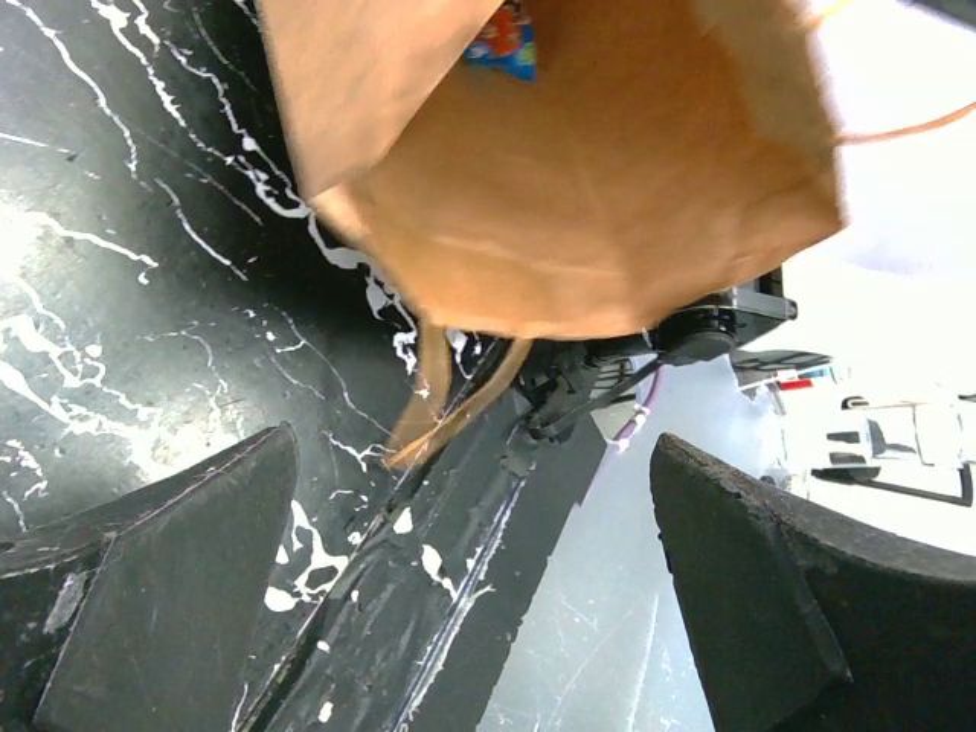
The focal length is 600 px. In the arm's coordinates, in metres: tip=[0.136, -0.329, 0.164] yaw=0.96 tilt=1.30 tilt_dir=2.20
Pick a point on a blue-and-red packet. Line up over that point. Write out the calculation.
Blue-and-red packet: pixel (504, 38)
Where the gripper would land: (202, 480)
Offset right in the picture: about 0.136 m
Offset up in the picture: about 0.293 m
Picture right, in the arm's axes = (cos(yaw), sin(yaw)) = (cos(0.96), sin(0.96)) = (0.574, 0.819)
Picture up, in the arm's axes = (-sin(yaw), cos(yaw)) = (-0.819, 0.574)
Move = offset right * picture right + offset up * picture up = 0.136 * (0.574, 0.819) + 0.293 * (-0.819, 0.574) = (-0.162, 0.280) m
New position = tip + move = (0.136, -0.329) + (-0.162, 0.280) = (-0.026, -0.049) m
Distance to move = sqrt((-0.162)^2 + 0.280^2) = 0.323 m
Lined up to begin with (within 0.02 m)? 0.323 >= 0.02, so no
